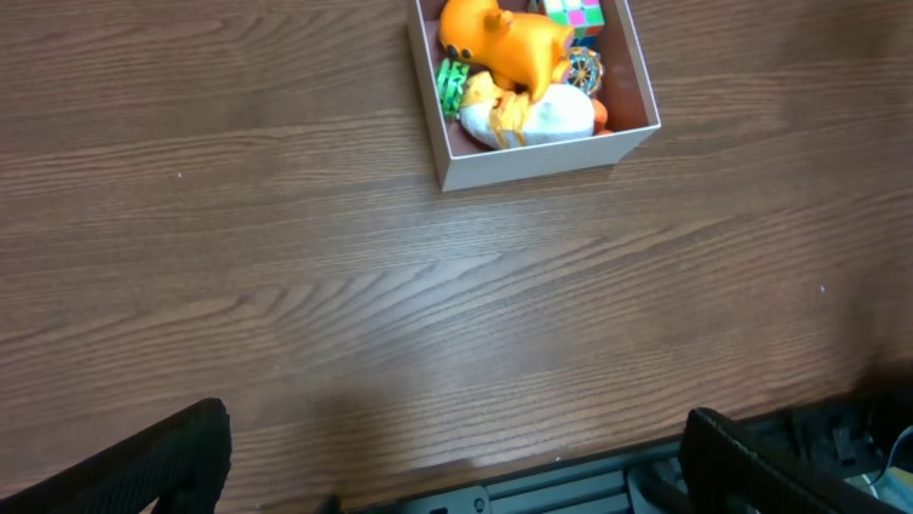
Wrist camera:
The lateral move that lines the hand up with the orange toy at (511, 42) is 4.8 centimetres right.
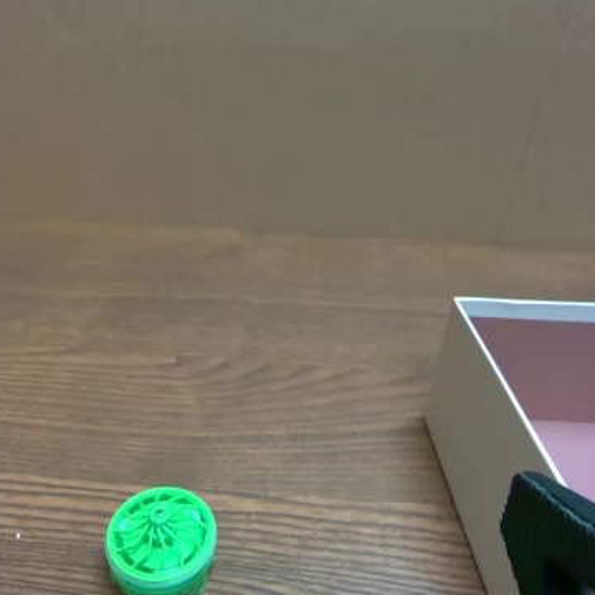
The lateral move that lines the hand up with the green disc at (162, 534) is 3.8 centimetres left.
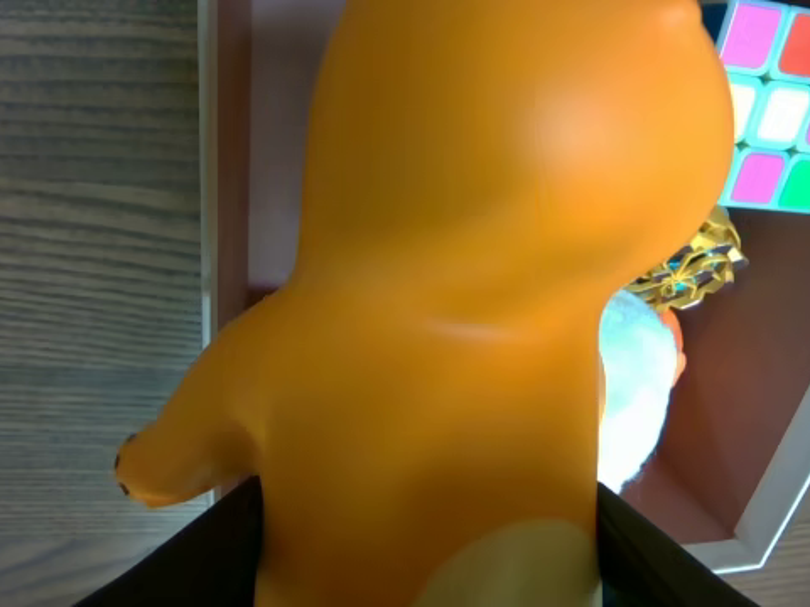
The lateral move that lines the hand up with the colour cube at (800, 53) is 10.6 centimetres right.
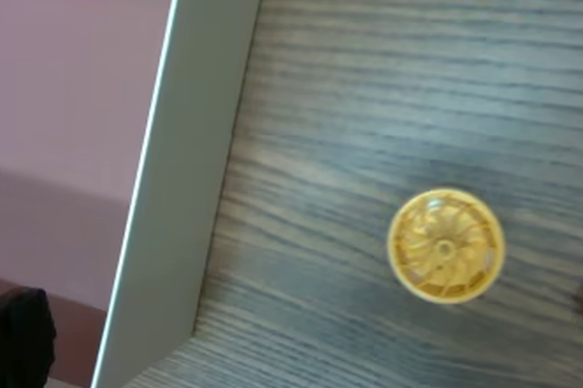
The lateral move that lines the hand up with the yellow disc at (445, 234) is 5.8 centimetres right.
